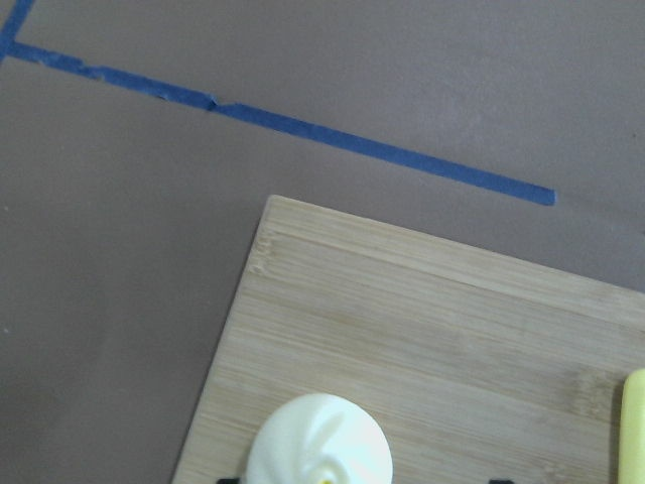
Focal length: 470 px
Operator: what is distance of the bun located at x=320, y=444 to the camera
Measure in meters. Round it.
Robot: I'd estimate 0.18 m.
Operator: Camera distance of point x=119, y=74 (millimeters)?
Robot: Around 264 mm.
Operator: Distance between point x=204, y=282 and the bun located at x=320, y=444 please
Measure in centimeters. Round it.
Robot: approx 10 cm
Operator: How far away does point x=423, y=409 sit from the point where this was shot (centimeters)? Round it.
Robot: 21 cm from the camera.
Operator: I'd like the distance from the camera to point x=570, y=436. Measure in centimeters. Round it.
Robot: I'd say 21 cm.
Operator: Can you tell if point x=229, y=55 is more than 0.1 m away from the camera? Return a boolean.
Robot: true
